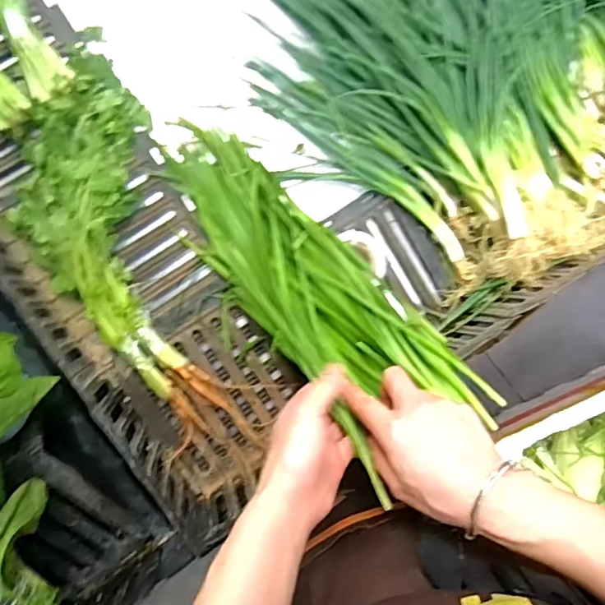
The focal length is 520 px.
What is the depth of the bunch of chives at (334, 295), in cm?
50.2
